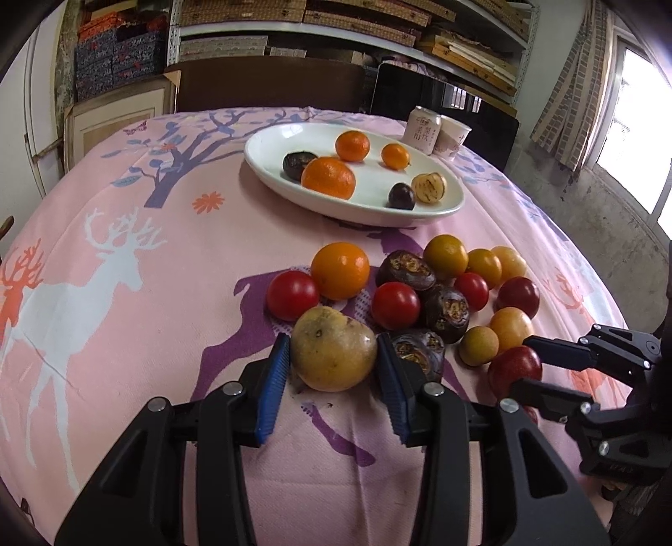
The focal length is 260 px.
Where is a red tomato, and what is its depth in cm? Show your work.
Pixel: (292, 292)
Endpoints: (268, 310), (312, 279)
Apparent size = sqrt((312 - 268)^2 + (310 - 279)^2) = 54 px
True size ≈ 3.1 cm
Distance = focal length * true size / apparent size = 260 * 3.1 / 54 = 14.9 cm
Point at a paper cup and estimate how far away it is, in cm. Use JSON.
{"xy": [453, 131], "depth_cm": 40.7}
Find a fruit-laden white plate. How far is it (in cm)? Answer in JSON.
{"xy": [267, 146], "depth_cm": 27.3}
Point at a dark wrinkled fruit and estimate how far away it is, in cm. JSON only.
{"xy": [402, 266], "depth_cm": 17.3}
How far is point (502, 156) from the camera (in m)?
1.21
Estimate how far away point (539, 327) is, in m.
0.18
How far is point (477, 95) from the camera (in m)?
0.98
